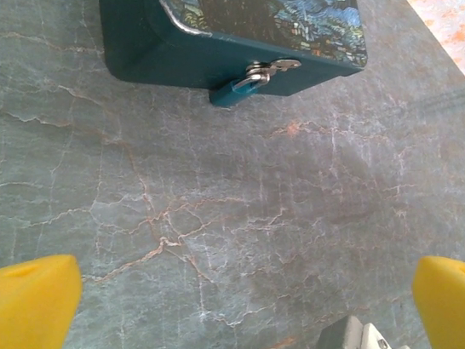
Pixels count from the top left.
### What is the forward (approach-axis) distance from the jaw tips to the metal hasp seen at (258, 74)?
5.6 in

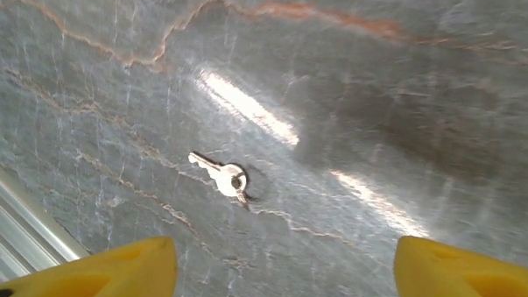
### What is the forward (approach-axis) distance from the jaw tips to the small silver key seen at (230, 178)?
2.2 in

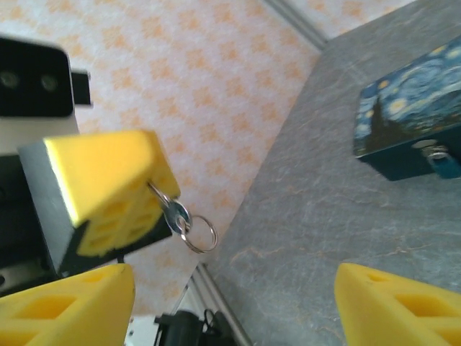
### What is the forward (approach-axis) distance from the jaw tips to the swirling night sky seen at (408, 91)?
11.1 in

